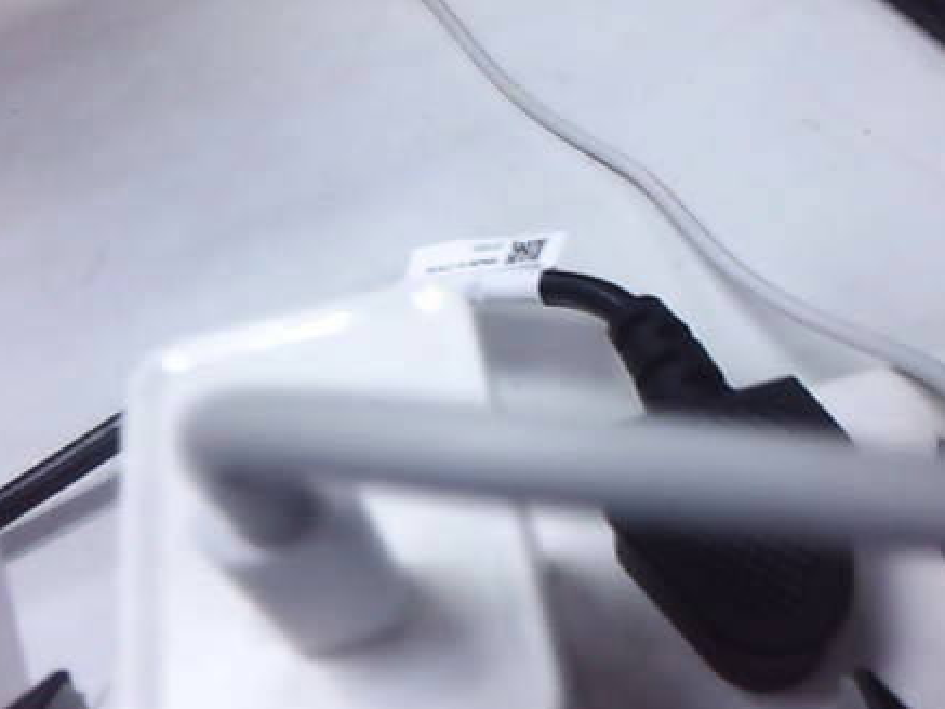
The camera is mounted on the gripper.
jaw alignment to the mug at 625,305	Not visible
fingertips to the charger at 347,569	3 centimeters
